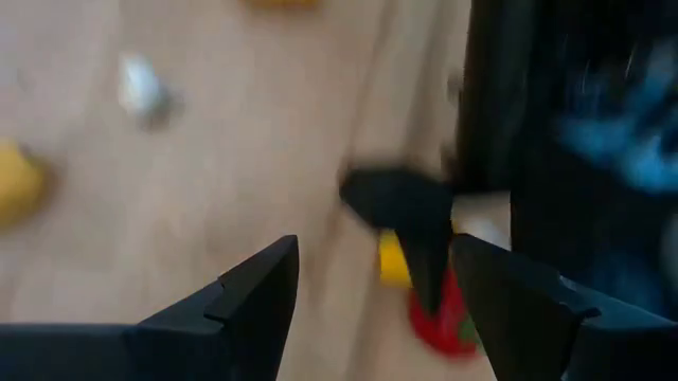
Given 0.12 m, is the point at 231,80 nearer the camera than that? No.
Tell me the distance between the camera and the point at 412,73. Report lengths in m. 0.308 m.
Is the point at 246,288 set back farther from the camera than the point at 268,95? No.
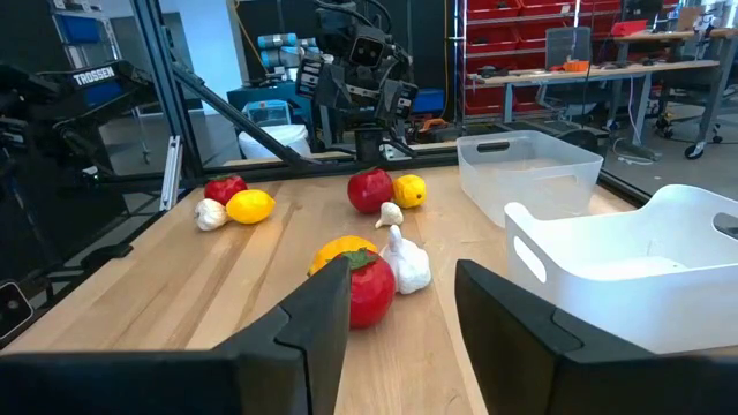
Given 2 m, is the point at 614,52 nearer the camera than that? No.
Tell me the distance between the camera and the point at 49,223. Report lengths in m. 2.195 m.
Is the point at 548,28 set back farther from the camera than the point at 371,378? Yes.
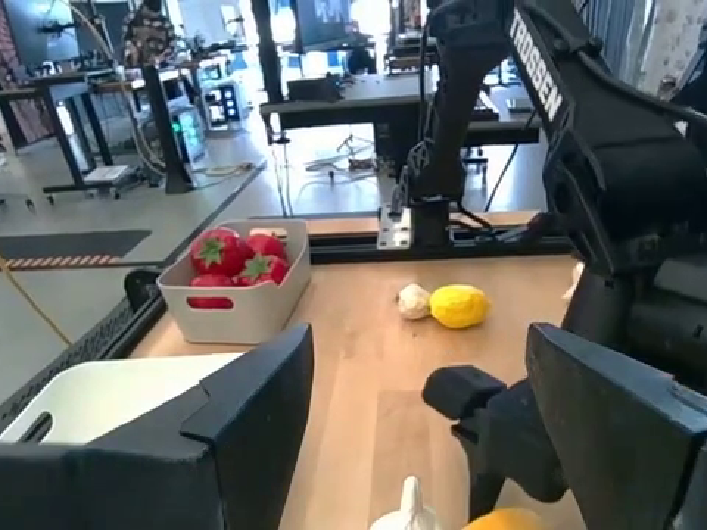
Given 1.2 m, is the point at 417,374 nearer the camera than that? Yes.
Tell me the distance between the camera and the point at 315,106. Report lengths in m. 1.237 m.
Is the point at 566,168 set back farther from the camera than the point at 324,383? No.
